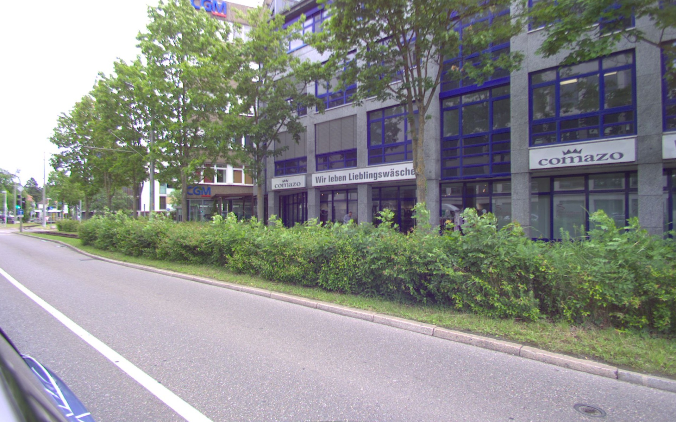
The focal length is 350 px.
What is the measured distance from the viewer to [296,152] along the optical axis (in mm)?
21711

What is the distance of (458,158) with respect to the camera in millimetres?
15619

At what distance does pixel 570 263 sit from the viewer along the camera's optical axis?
4414 mm

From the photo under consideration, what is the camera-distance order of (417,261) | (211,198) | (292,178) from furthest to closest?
1. (211,198)
2. (292,178)
3. (417,261)

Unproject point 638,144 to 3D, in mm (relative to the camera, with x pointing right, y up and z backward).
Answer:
(9714, 2020, -11152)

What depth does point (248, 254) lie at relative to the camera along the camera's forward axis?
28.3 feet

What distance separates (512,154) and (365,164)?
678 centimetres

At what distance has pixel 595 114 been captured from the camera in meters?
12.1

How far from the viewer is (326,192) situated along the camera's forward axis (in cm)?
2364

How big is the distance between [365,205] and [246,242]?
10208 millimetres

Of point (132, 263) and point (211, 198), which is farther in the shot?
point (211, 198)

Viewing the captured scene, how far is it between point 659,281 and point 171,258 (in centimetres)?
1078

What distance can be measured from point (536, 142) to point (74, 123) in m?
41.0

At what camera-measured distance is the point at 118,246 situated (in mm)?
13845

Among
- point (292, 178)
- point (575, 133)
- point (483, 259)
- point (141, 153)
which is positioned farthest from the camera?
point (141, 153)

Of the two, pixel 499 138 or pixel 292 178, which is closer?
pixel 499 138

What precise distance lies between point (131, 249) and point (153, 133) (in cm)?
1384

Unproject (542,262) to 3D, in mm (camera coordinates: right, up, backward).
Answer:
(2739, -667, -4597)

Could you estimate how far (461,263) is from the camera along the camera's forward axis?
5.05 m

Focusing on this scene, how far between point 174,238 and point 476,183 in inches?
549

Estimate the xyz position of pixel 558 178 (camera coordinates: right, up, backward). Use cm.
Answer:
(980, 133, -1527)

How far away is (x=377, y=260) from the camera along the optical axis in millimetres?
5821

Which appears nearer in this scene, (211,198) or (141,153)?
(141,153)
